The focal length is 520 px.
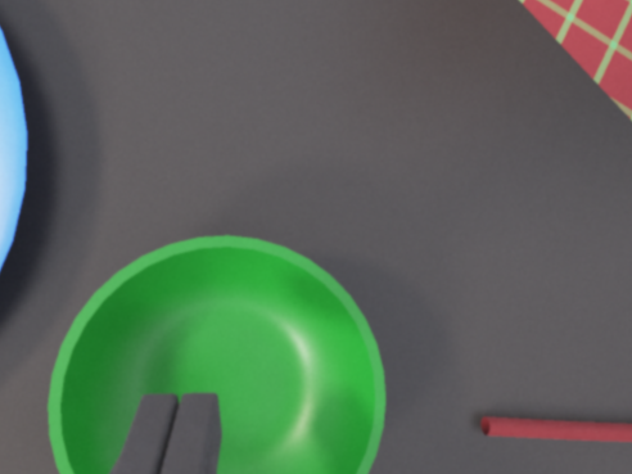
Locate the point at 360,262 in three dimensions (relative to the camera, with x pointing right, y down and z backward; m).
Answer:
(0.015, 0.009, -0.179)

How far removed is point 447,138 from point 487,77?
28 mm

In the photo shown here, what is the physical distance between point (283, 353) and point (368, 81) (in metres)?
0.098

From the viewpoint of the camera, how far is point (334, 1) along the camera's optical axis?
0.184 m

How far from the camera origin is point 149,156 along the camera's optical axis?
0.553 feet

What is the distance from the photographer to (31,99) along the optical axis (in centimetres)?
16.3

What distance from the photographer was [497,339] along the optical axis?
7.32 inches

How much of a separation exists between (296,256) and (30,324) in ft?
0.283

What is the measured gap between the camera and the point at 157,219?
0.167m

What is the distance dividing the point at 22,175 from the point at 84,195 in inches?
0.82

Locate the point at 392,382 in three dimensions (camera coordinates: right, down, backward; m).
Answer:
(0.026, 0.050, -0.178)

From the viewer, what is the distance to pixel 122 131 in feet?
0.550

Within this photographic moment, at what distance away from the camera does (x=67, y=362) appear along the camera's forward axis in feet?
0.440

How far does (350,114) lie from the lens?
0.182 metres
